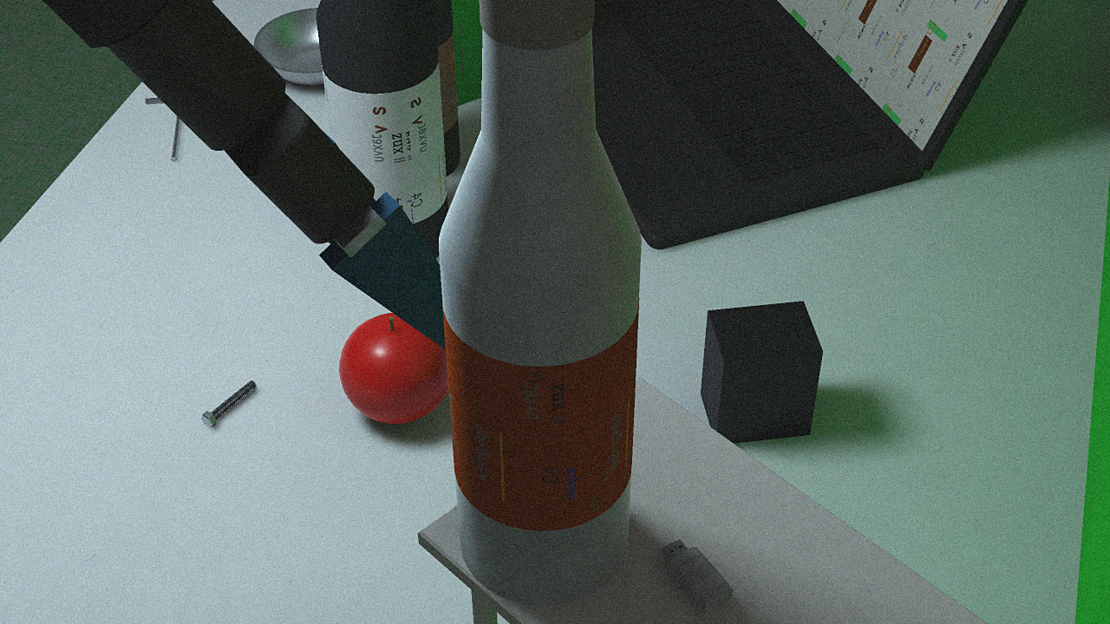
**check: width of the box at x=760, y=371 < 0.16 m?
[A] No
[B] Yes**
B

